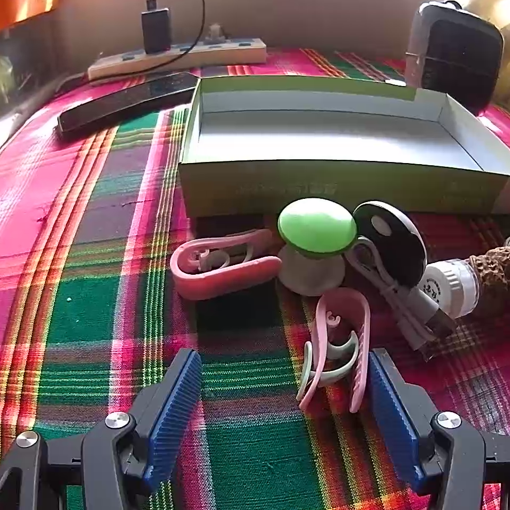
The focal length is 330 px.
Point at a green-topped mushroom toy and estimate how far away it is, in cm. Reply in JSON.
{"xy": [317, 242], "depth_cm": 12.9}
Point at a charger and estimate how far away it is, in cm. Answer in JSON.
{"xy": [157, 30], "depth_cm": 34.3}
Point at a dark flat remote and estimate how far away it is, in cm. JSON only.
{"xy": [127, 103], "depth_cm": 26.6}
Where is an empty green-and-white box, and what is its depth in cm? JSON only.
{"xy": [335, 143], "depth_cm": 23.9}
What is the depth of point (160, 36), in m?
0.35
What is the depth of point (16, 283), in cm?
14.2
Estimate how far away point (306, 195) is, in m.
0.17
